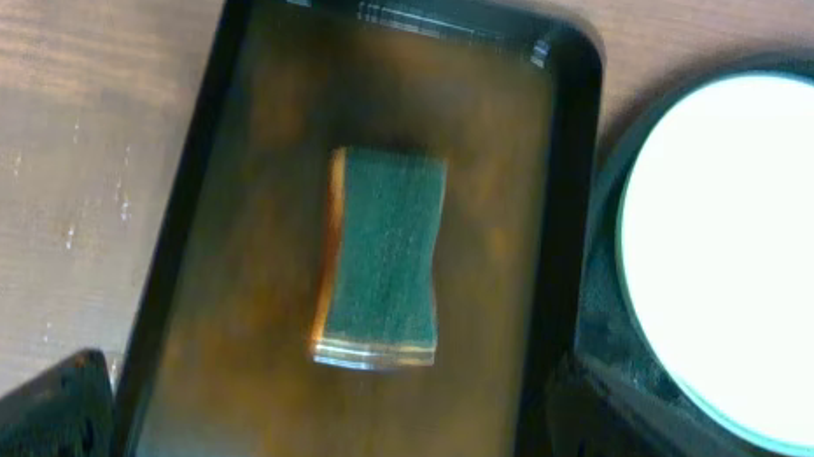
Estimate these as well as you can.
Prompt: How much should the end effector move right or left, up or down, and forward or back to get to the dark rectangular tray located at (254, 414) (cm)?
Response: 3.5 centimeters to the left, 13.9 centimeters down and 11.6 centimeters forward.

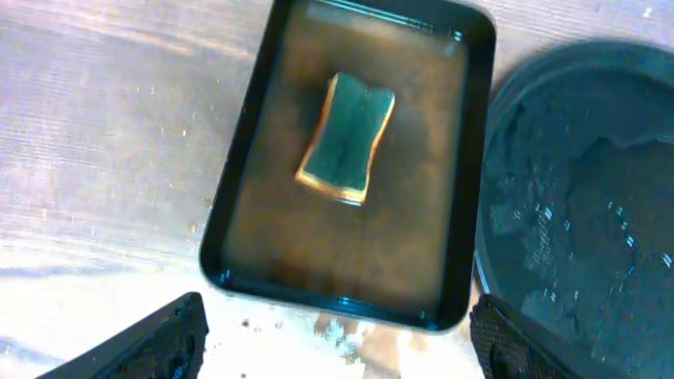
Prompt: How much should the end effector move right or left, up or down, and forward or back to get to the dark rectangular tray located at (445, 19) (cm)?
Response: 9.6 centimeters to the right, 7.6 centimeters up and 27.7 centimeters forward.

